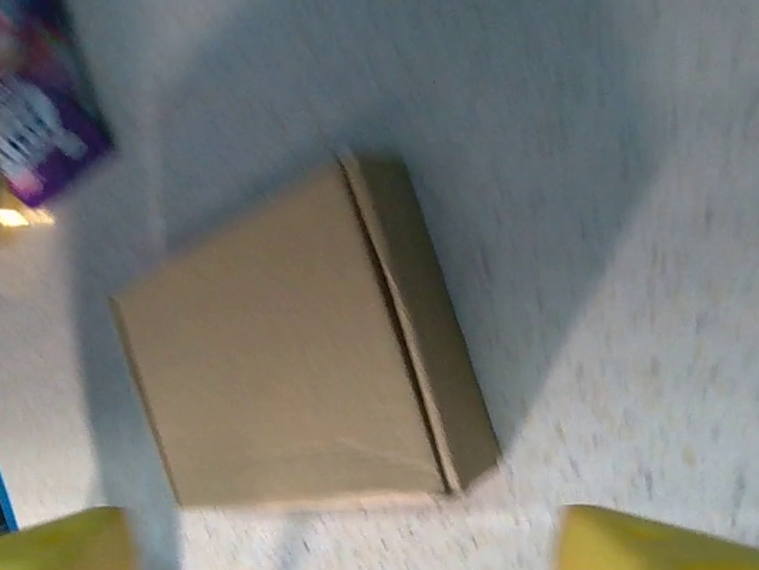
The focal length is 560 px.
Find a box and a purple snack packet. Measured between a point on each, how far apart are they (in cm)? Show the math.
Box: at (296, 346), depth ≈ 24.7 cm
Purple snack packet: at (17, 60), depth ≈ 37.8 cm
Offset in the image plane ≈ 27.8 cm
Depth offset = 37.8 - 24.7 = 13.1 cm
Total distance = √(offset in the image plane² + depth offset²) = √(27.8² + 13.1²) = 30.7 cm
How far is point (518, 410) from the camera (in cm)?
23.5
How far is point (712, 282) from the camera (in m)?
0.18
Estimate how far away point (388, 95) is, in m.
0.24
